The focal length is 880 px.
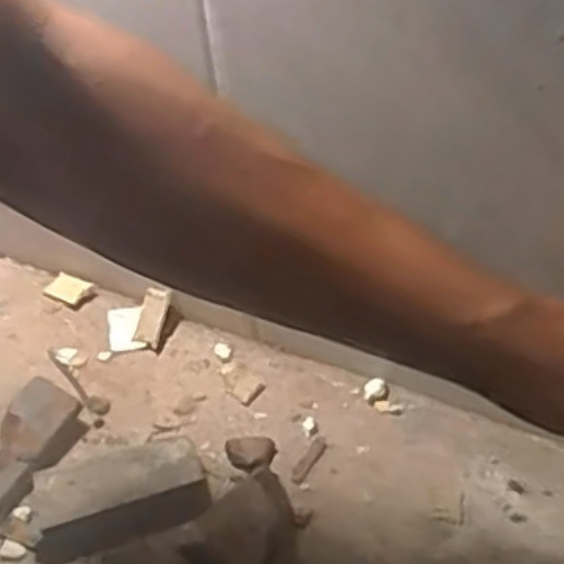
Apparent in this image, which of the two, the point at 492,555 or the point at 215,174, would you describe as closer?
the point at 215,174

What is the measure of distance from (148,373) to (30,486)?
0.10 m

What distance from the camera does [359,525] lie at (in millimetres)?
464

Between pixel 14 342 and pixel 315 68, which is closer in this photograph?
pixel 315 68

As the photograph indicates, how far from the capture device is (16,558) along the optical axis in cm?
46.2

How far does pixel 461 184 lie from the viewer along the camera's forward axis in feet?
1.28

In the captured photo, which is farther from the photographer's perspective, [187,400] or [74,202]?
[187,400]

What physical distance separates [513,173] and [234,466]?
224mm

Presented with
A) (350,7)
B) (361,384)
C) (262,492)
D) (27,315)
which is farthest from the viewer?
(27,315)

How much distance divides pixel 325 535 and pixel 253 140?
0.763 ft

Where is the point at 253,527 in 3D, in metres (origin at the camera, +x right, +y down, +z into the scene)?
(-0.015, 0.122, 0.443)

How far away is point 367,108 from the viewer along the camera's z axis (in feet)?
1.27

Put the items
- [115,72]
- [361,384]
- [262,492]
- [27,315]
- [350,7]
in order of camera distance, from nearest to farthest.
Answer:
1. [115,72]
2. [350,7]
3. [262,492]
4. [361,384]
5. [27,315]

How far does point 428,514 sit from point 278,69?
241 millimetres

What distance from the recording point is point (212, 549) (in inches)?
17.40

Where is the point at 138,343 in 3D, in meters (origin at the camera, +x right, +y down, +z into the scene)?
(-0.090, 0.039, 0.553)

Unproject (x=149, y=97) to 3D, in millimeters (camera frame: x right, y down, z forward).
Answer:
(-47, -65, 309)

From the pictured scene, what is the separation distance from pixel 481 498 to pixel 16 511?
0.811 feet

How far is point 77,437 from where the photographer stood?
1.677 ft

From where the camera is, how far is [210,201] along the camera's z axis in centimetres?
31.8

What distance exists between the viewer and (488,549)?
0.45 m

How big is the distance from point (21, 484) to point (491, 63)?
0.33 metres

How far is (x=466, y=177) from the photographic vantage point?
388 mm
